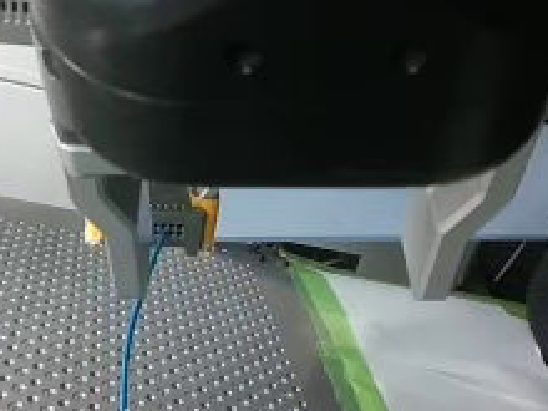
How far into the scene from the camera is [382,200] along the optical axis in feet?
3.026

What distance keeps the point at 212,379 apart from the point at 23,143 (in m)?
0.769

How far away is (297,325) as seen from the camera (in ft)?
2.319

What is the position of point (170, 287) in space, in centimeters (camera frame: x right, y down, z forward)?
(-9.8, 7.8, 70.7)

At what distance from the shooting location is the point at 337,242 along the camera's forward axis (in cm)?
86.5

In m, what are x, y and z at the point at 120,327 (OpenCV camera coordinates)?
(-0.125, 0.100, 0.608)

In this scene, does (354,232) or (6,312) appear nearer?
(6,312)

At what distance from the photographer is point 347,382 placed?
0.629 m

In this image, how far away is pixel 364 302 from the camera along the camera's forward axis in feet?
2.664

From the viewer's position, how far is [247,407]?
21.60 inches

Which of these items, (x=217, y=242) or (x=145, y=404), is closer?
(x=145, y=404)

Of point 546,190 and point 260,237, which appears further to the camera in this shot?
point 546,190

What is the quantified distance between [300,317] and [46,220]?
28.3 centimetres

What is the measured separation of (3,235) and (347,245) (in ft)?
1.354

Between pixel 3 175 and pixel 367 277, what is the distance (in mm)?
639

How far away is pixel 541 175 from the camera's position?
108.7 centimetres

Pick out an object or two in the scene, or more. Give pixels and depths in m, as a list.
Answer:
- held connector (178, 215): 0.355 m

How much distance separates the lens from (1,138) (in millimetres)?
1204
